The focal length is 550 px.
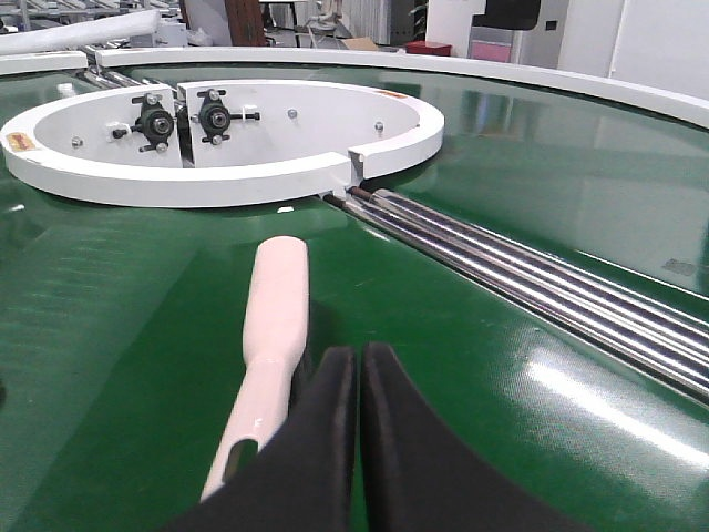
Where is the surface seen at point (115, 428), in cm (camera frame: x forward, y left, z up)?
(31.9, 13.9, -10.5)

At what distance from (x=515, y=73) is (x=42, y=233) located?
122.8cm

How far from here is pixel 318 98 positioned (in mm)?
1112

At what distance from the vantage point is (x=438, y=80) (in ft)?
4.743

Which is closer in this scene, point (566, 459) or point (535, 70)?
point (566, 459)

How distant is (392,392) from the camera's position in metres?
0.095

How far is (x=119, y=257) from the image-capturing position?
50.6 cm

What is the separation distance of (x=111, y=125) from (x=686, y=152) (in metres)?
0.949

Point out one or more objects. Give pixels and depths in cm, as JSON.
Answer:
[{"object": "broom", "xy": [278, 300], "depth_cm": 33.6}]

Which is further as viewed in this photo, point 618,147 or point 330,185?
point 618,147

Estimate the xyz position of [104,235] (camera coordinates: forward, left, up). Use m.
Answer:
(0.546, 0.249, 0.013)

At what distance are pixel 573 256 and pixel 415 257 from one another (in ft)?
0.515

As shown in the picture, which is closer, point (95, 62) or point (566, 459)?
point (566, 459)

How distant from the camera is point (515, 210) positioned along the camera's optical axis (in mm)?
646

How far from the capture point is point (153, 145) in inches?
40.51

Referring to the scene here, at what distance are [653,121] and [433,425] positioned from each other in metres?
1.145

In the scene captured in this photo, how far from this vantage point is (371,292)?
462 mm

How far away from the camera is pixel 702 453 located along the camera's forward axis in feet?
1.014
